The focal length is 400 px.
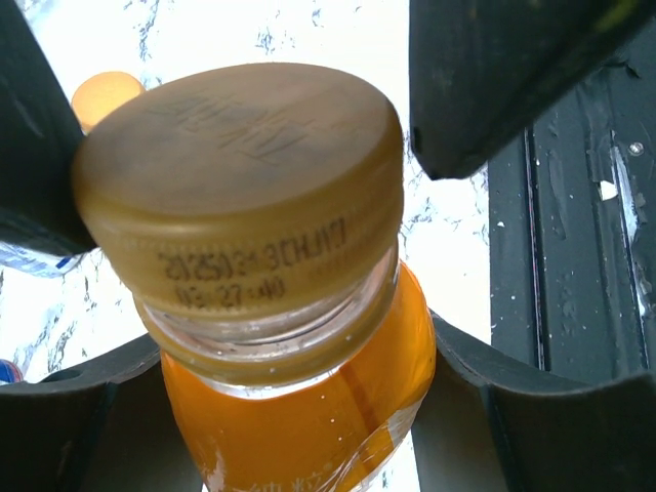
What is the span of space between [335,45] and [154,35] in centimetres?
18.0

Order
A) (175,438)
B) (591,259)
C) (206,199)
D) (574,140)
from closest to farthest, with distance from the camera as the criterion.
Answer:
1. (206,199)
2. (175,438)
3. (591,259)
4. (574,140)

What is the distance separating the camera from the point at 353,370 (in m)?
0.064

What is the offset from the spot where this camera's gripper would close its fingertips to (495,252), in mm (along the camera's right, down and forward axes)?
(130, -17, 151)

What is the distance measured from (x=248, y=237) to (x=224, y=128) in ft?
0.057

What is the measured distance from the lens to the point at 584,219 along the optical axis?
0.992 ft

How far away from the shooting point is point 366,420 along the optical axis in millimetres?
67

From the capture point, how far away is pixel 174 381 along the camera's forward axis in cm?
7.1

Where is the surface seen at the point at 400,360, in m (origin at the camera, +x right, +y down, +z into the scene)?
(0.012, 0.020, 0.072)

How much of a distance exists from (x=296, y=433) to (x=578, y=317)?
0.919 ft

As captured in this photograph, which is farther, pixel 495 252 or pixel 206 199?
pixel 495 252

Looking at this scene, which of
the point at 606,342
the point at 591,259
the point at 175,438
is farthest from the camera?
the point at 591,259

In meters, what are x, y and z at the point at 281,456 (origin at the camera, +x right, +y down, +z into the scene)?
(-0.008, 0.034, 0.065)

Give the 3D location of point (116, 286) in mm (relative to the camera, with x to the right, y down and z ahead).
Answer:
(-164, 27, 305)

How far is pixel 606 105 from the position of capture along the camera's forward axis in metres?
0.332

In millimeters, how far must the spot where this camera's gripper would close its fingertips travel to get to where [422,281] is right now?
160

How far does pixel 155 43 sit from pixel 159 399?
40.5 centimetres

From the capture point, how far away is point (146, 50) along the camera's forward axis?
1.259ft

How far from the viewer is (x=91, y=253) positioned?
31.5cm

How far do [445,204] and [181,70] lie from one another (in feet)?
0.891

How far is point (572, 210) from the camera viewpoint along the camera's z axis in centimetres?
30.6

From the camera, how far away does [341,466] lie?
0.069 meters

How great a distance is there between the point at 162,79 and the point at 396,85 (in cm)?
21.6

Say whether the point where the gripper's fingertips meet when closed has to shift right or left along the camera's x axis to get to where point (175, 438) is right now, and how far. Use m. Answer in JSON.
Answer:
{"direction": "left", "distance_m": 0.029}

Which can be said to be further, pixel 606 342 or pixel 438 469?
pixel 606 342

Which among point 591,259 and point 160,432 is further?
point 591,259

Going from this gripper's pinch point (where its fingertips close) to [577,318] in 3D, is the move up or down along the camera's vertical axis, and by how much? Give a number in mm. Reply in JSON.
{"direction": "down", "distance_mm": 28}
